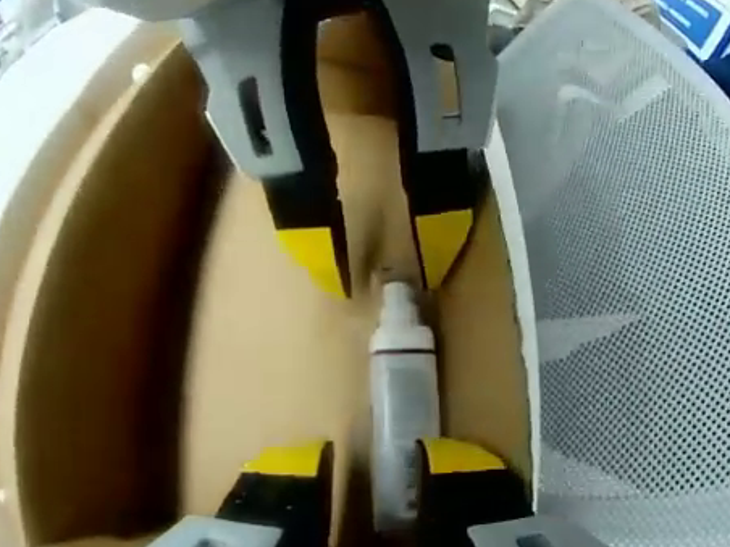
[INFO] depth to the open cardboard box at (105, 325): 114 mm
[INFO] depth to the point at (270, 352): 161 mm
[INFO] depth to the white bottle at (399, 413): 123 mm
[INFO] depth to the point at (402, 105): 96 mm
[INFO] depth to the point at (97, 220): 109 mm
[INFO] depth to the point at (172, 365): 152 mm
